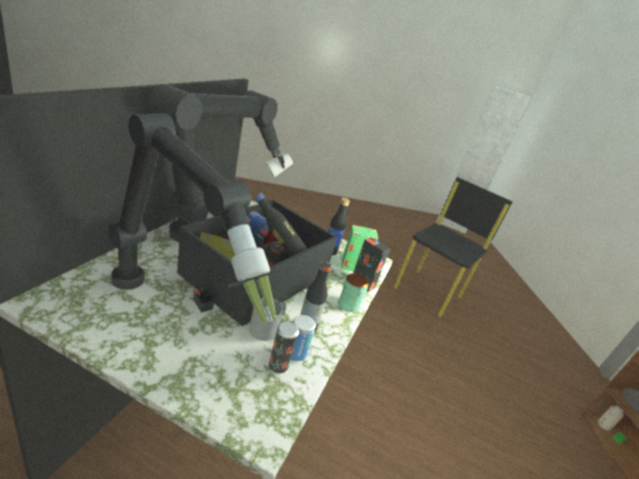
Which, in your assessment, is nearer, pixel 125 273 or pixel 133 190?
pixel 133 190

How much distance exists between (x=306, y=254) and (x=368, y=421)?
45.30 inches

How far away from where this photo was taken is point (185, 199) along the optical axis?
130.7 cm

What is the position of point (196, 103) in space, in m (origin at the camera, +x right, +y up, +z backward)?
(-0.350, 0.387, -1.121)

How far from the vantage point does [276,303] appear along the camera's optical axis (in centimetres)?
110.6

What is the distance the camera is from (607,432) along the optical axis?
87.89 inches

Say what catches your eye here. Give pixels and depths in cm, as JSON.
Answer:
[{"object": "box", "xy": [203, 300], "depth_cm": 111.0}, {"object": "can", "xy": [352, 292], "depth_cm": 123.0}, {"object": "bottle", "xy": [317, 294], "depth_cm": 107.0}]

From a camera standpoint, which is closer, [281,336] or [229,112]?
[281,336]

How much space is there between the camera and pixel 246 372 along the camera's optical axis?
38.49 inches

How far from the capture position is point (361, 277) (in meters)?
1.260

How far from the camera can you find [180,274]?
1229 millimetres

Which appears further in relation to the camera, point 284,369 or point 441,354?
point 441,354

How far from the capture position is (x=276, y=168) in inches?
68.55

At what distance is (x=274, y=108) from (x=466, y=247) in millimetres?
1859

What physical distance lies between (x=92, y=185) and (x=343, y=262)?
84.4 cm

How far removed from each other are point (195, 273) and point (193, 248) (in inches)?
3.19

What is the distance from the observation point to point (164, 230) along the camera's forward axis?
1425 mm

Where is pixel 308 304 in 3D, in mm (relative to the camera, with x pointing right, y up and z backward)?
(-32, -181, -1091)
